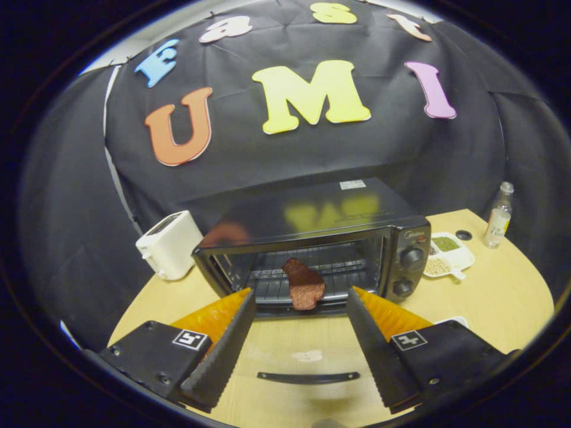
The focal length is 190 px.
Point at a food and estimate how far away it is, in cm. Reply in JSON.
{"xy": [303, 285], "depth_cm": 29.1}
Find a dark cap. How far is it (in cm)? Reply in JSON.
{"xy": [464, 234], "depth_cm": 38.6}
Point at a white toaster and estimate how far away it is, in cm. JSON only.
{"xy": [169, 245], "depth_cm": 41.8}
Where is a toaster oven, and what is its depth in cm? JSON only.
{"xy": [329, 238], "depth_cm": 21.1}
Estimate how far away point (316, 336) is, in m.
0.256
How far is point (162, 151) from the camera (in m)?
0.526
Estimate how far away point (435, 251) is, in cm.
36.1
